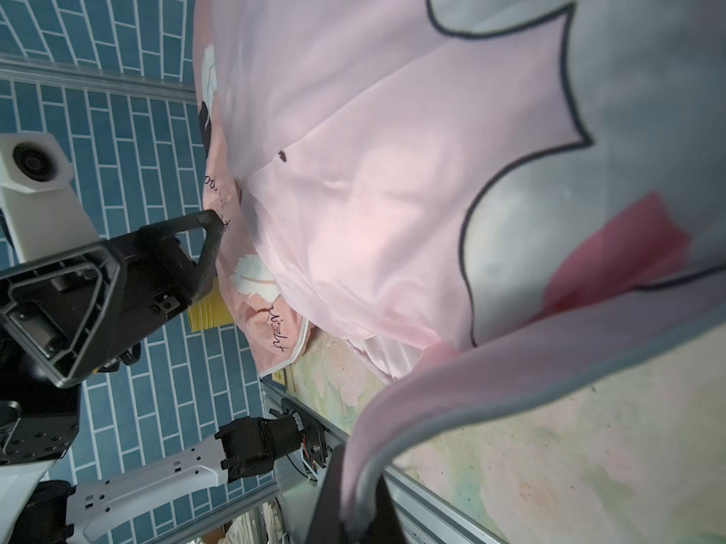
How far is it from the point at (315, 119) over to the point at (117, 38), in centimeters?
The actual distance between the point at (315, 119) and the point at (117, 38) is close to 79.4 cm.
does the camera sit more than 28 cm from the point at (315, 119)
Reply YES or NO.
NO.
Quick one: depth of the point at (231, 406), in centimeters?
The point at (231, 406) sits 79.6 cm from the camera.
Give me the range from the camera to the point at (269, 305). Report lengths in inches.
From where the picture was taken, the point at (269, 305) is about 16.2 in away.
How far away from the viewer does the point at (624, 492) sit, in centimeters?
In camera coordinates, the point at (624, 492) has a depth of 17.4 cm.
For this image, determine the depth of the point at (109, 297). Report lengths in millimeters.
In this image, the depth of the point at (109, 297) is roughly 163 mm.
